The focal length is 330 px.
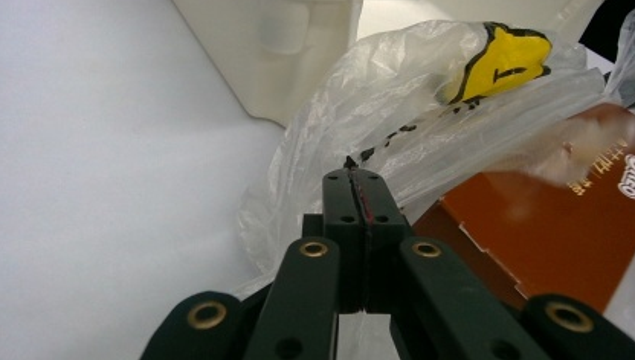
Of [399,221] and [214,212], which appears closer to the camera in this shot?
[399,221]

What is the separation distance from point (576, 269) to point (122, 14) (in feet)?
0.869

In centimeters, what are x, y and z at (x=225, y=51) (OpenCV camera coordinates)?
(-4.9, -6.9, 17.6)

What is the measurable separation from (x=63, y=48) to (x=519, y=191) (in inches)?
9.09

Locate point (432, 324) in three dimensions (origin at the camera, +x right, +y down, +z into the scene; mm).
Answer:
(19, 24, 55)

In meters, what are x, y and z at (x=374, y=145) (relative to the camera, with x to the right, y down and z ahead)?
(0.023, -0.014, 0.132)

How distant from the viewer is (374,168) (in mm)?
125

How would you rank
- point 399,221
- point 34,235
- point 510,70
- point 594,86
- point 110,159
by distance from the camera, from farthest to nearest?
point 594,86 → point 510,70 → point 110,159 → point 34,235 → point 399,221

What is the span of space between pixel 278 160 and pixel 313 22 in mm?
59

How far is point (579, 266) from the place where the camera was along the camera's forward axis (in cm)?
9.4

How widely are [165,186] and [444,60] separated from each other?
0.139 m

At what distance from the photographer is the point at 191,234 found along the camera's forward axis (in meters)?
0.132

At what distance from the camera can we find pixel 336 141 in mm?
133

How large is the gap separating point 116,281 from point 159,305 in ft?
0.057

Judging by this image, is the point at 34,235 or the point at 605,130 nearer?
the point at 34,235

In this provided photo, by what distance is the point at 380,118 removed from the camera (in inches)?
5.51

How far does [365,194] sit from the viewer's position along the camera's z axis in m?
0.089

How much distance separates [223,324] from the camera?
0.054m

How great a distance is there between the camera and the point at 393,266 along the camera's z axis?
7.5cm

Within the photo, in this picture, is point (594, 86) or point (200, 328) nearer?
point (200, 328)

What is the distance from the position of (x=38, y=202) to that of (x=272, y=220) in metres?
0.088

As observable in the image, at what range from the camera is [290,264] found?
0.213ft

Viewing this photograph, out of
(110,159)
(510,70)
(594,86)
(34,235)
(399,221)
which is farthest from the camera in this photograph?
(594,86)
